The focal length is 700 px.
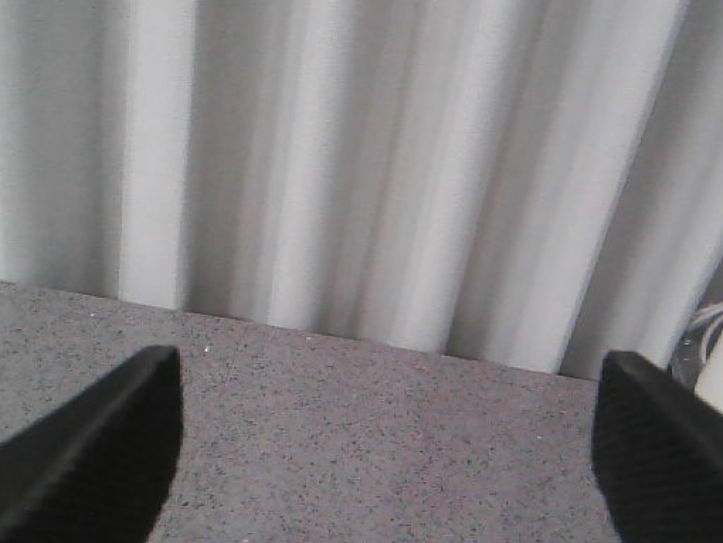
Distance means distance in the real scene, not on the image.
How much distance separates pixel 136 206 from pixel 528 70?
0.37 metres

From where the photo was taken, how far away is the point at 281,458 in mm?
539

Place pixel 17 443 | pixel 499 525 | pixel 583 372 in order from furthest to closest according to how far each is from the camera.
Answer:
pixel 583 372 → pixel 499 525 → pixel 17 443

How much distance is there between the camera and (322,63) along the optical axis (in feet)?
1.84

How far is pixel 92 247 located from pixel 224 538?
0.34m

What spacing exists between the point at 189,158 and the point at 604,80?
35.7 centimetres

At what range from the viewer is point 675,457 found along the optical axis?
3.69 inches

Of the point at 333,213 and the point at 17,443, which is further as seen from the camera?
the point at 333,213

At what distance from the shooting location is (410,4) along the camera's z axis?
56.8 cm

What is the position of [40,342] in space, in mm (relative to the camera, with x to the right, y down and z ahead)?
(-268, 58, 612)

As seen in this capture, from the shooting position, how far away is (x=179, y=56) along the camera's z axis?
556mm

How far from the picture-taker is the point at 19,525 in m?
0.07

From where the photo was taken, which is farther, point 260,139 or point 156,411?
point 260,139

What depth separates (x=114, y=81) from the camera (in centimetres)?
61.5

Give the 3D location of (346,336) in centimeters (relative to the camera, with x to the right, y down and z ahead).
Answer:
(-1.5, 6.5, 70.8)

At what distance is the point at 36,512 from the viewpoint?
7.6 cm

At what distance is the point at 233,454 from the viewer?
536 millimetres

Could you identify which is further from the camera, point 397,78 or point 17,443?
point 397,78

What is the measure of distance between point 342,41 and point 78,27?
8.58 inches

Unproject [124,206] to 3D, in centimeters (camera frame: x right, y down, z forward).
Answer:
(-21.7, -6.0, 65.6)

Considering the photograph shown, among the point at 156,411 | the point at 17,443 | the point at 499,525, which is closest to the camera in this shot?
the point at 17,443

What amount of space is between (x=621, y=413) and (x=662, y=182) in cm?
58.1

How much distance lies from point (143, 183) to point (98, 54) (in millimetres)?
115
